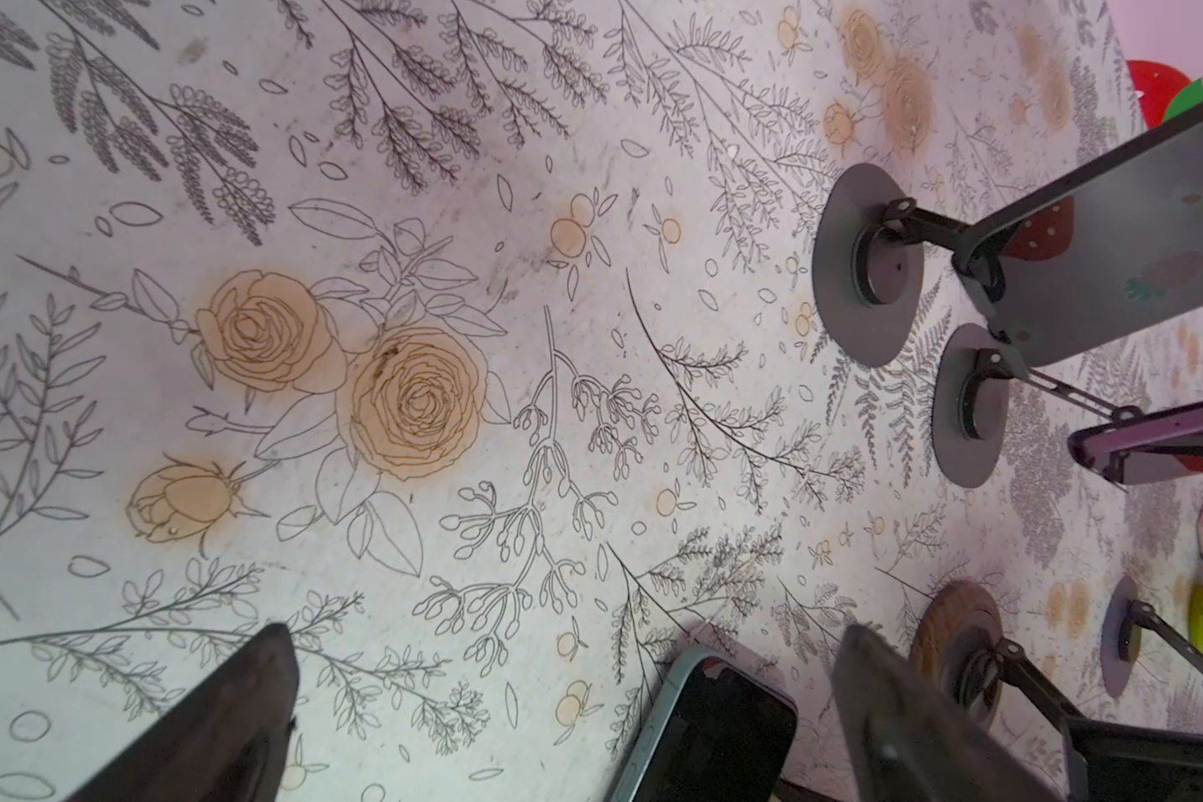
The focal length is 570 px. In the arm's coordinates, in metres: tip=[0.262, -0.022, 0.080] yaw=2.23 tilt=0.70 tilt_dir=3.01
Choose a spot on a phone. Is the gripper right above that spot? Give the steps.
Phone: pixel (718, 730)
Where the gripper would land: (426, 530)
Error right in the image ≈ 0.105 m
Error up in the image ≈ -0.084 m
Image right, in the arm's axes = (cos(yaw), sin(yaw)) = (cos(2.23), sin(2.23)) = (-0.612, 0.790)
Image up, in the arm's axes = (-sin(yaw), cos(yaw)) = (-0.790, -0.612)
Move = error right × image right + error up × image up = 0.105 × (-0.612, 0.790) + (-0.084) × (-0.790, -0.612) = (0.002, 0.134) m
New position = tip + move = (0.262, -0.022) + (0.002, 0.134) = (0.264, 0.112) m
Distance to move = √(0.002² + 0.134²) = 0.134 m
Lined up (within 0.02 m)? 0.134 ≥ 0.02, so no
